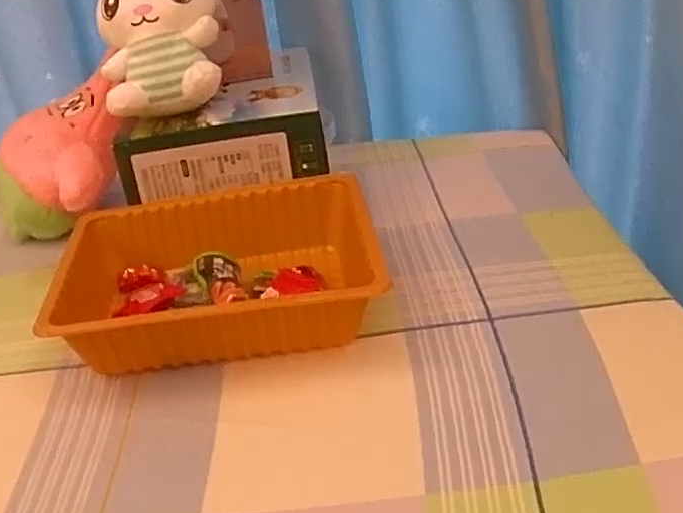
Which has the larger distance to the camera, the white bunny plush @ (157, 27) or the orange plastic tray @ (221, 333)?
the white bunny plush
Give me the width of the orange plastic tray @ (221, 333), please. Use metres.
0.276 m
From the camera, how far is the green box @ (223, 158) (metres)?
0.713 m
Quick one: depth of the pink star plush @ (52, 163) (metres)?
0.784 m
